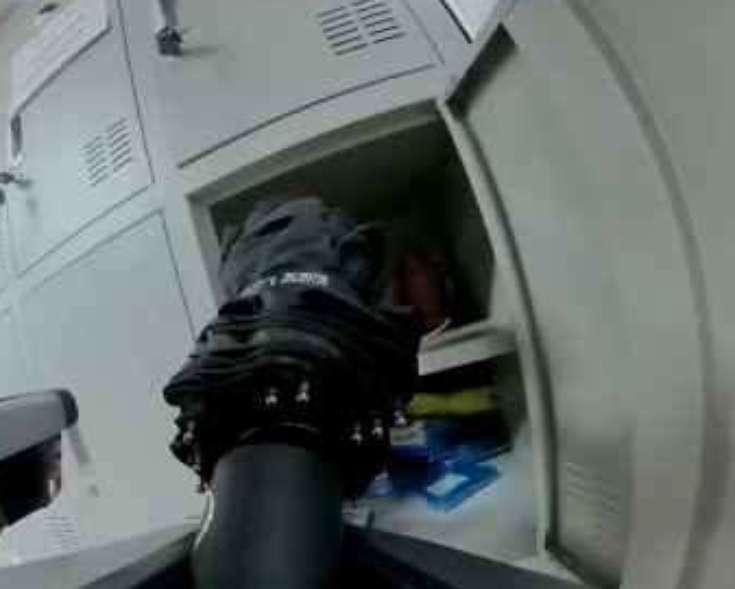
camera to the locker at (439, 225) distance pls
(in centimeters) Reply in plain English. 63.3 centimetres or so.
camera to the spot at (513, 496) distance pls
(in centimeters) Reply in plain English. 37.2 centimetres or so.
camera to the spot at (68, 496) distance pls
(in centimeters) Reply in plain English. 27.1 centimetres or so.
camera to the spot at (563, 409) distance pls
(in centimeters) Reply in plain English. 24.4 centimetres or so.
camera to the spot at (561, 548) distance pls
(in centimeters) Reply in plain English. 24.5 centimetres or so.
